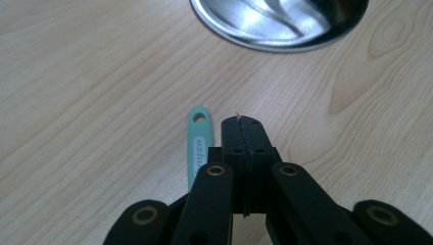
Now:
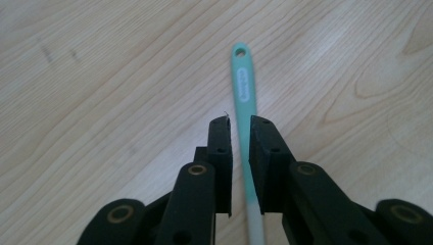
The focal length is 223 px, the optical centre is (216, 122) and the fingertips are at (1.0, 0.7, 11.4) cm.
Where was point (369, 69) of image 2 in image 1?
[299, 133]
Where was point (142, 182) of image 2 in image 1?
out of view
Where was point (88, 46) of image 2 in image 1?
out of view
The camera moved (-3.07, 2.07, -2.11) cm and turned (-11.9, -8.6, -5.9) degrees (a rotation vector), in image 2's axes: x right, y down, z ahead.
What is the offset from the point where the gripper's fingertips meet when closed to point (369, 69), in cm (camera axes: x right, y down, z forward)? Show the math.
Same point in image 1: (299, 133)
Lens distortion: small
With the camera's turn undone = (299, 133) rotated by (11.9, 8.6, 5.9) degrees = (341, 97)
Parallax in x = 341 - 369 = -28 px
Pixels from centre = 341 - 216 = 125 px
Depth = (focal length · move right - pixels from centre · move ahead) / parallax = (223 · (-3.07) - 125 · (-2.11)) / (-28) = (-684.61 - (-263.75)) / (-28) = -420.86 / (-28) = 15.0 cm
Right of the camera = (x - centre x) · depth / focal length = (369 - 216) · 15.0 / 223 = 10.3 cm
Down from the camera = (y - centre y) · depth / focal length = (69 - 122) · 15.0 / 223 = -3.6 cm
Offset = (right, down, depth) - fingertips = (10.3, -3.6, 15.0) - (1.0, 0.7, 11.4) = (9.3, -4.3, 3.6) cm
If I closed now, would that point be between the fingertips? no
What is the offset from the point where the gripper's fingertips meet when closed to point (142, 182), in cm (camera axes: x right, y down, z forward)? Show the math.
Same point in image 1: out of view, so can't triangulate
Depth by eye ≈ 15.8 cm
Right of the camera = (x - centre x) · depth / focal length = (142 - 216) · 15.8 / 223 = -5.2 cm
Down from the camera = (y - centre y) · depth / focal length = (182 - 122) · 15.8 / 223 = 4.3 cm
Offset = (right, down, depth) - fingertips = (-5.2, 4.3, 15.8) - (1.0, 0.7, 11.4) = (-6.2, 3.6, 4.4) cm
If I closed now, would that point be between the fingertips? no
